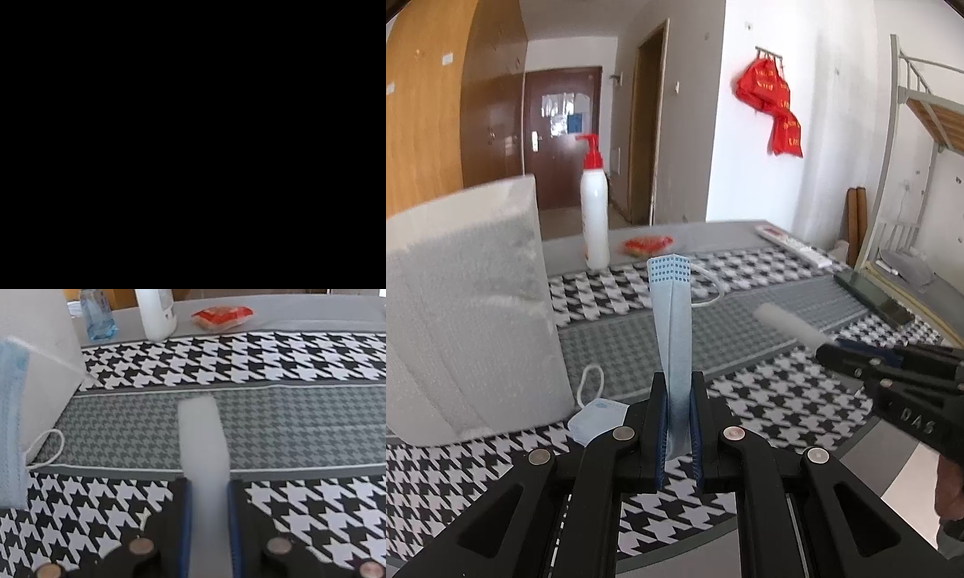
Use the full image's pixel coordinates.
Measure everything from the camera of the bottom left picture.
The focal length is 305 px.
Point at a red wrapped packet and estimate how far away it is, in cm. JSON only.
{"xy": [222, 316], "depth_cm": 39.7}
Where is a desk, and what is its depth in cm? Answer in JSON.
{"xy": [332, 306], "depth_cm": 45.3}
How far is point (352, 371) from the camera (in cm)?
30.2
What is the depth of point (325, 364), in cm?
31.8
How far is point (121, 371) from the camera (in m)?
0.36
